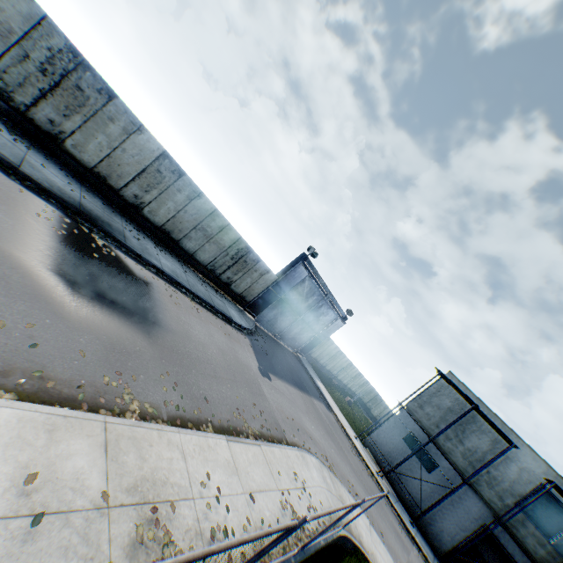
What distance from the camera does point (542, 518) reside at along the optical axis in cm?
1884

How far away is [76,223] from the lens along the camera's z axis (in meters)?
9.30

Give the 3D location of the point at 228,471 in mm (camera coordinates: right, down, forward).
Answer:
(-1306, 4651, 6906)

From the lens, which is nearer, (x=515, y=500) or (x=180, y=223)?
(x=180, y=223)

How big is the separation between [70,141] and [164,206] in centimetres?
415

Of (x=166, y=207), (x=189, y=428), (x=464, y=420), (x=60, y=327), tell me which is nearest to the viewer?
(x=60, y=327)

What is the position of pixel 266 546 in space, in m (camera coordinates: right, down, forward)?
(-0.20, 3.67, 3.90)

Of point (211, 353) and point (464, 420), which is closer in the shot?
point (211, 353)

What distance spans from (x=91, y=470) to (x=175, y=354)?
185 inches

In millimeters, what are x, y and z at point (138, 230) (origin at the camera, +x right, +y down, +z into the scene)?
(-6661, -2357, 13117)

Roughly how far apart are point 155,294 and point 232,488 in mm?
6977

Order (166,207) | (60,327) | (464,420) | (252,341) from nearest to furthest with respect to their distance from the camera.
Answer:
(60,327) < (166,207) < (252,341) < (464,420)

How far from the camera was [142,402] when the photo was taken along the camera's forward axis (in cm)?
637

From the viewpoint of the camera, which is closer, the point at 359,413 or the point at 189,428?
the point at 189,428

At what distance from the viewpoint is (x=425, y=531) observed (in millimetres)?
20906

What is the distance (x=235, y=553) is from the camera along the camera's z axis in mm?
5422

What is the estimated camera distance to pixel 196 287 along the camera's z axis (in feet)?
48.8

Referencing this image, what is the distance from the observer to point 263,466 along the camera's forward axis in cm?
839

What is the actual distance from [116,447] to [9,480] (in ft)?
5.23

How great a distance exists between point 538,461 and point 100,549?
28.0 m

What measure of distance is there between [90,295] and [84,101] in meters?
7.79

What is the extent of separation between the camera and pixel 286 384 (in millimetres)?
17422

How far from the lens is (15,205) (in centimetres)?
730
